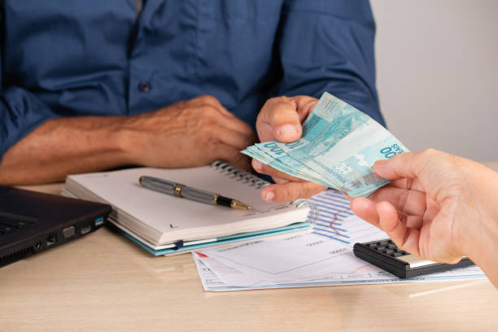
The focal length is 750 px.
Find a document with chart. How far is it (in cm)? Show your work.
Position in the image: (307, 256)
Edges: (197, 264), (475, 266)
Apparent size = √((475 - 197)² + (266 - 264)²) = 278 px
Real size ≈ 25.7 cm
Depth = focal length · real size / apparent size = 750 · 25.7 / 278 = 69.3 cm
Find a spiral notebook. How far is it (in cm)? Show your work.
Position in the image: (182, 213)
Edges: (63, 194), (304, 218)
Apparent size = √((304 - 63)² + (218 - 194)²) = 242 px
Real size ≈ 24.5 cm
Depth = focal length · real size / apparent size = 750 · 24.5 / 242 = 75.9 cm
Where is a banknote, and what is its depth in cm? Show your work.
Position in the image: (333, 149)
Edges: (243, 150), (406, 149)
Apparent size = √((406 - 243)² + (150 - 149)²) = 163 px
Real size ≈ 15.4 cm
Depth = focal length · real size / apparent size = 750 · 15.4 / 163 = 70.9 cm
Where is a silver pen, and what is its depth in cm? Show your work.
Position in the image: (190, 193)
Edges: (138, 180), (250, 207)
Apparent size = √((250 - 138)² + (207 - 180)²) = 115 px
Real size ≈ 12.2 cm
Depth = focal length · real size / apparent size = 750 · 12.2 / 115 = 79.6 cm
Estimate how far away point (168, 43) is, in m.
1.062
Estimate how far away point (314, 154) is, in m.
0.718
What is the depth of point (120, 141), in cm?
94.4
